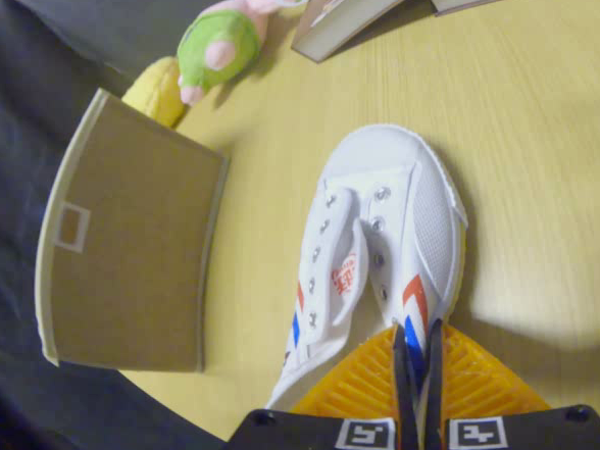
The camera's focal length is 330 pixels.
Q: Tell me how much more distant the spot at x=253, y=233 is than the spot at x=363, y=426. (in mm) Reply in plain English.
A: Close to 240 mm.
Q: Compared to the spot at x=594, y=276, how much farther from the lens is the spot at x=467, y=85? (in mm) Reply in plain English.
A: The spot at x=467, y=85 sits 78 mm further back.
Q: Estimate the true distance between the spot at x=594, y=276 and the spot at x=209, y=165. (in mm) Reply in plain English.
A: That's roughly 360 mm.
Q: closer to camera: the spot at x=550, y=307 or the spot at x=209, y=165? Reply in plain English.
A: The spot at x=550, y=307 is in front.
